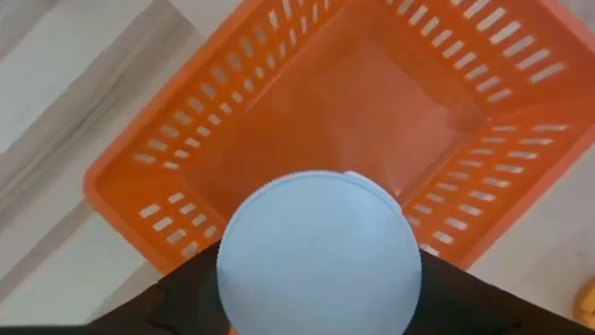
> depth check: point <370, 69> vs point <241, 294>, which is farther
Between point <370, 69> and point <241, 294>, the one lying at greater depth is point <370, 69>.
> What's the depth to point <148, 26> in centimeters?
Point <148, 26> lies at roughly 17.8 cm from the camera.
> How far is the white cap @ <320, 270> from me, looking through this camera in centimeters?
From where the picture was taken, the white cap @ <320, 270> is about 7.9 cm away.
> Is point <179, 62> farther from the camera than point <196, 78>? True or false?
true
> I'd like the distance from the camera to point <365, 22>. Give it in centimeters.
From the viewpoint of this photo, point <365, 22> is 18.0 cm away.
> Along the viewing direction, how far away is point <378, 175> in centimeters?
Point <378, 175> sits 18.0 cm from the camera.
